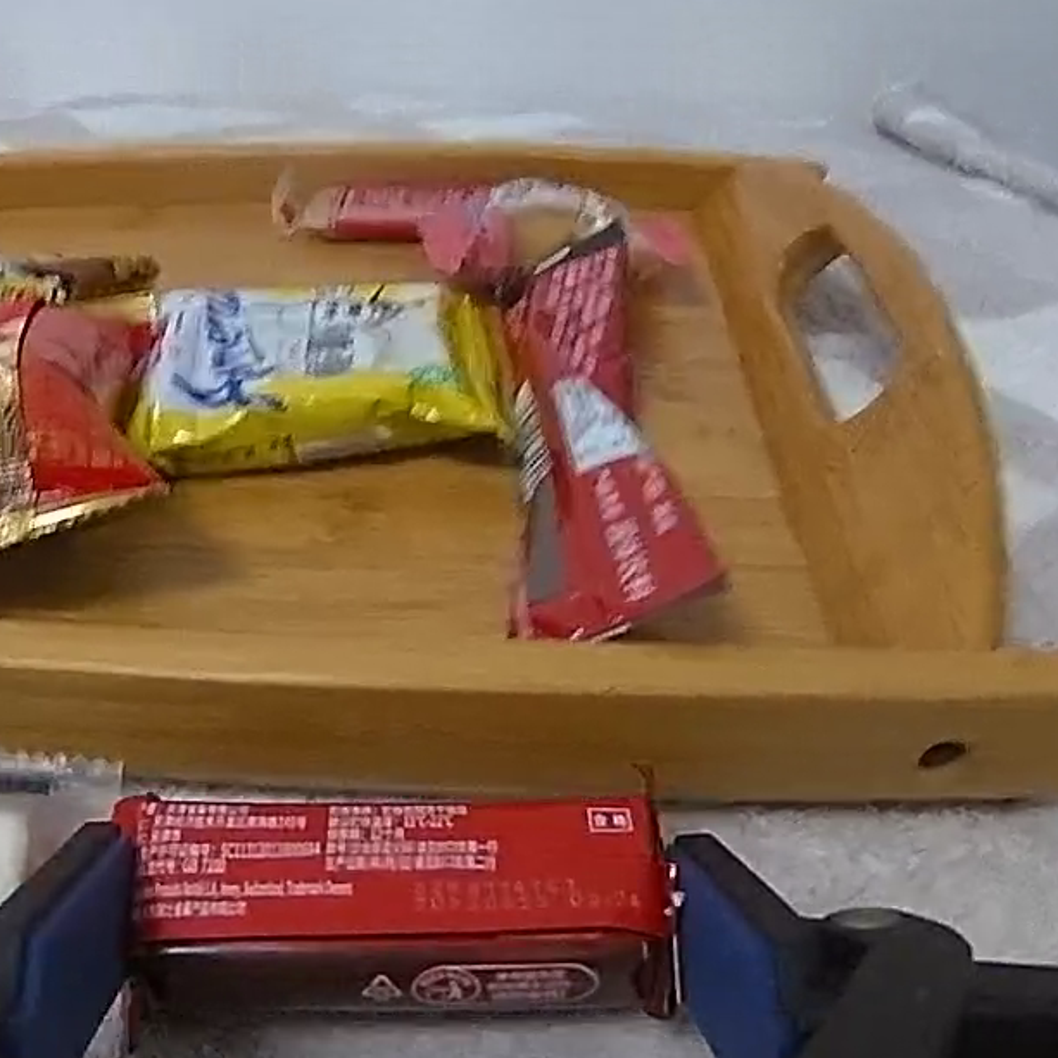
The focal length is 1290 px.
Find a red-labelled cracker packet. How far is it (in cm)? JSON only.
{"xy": [363, 903], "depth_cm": 13.6}
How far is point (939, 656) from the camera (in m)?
0.18
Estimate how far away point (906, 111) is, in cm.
57.1
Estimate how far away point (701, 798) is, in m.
0.19
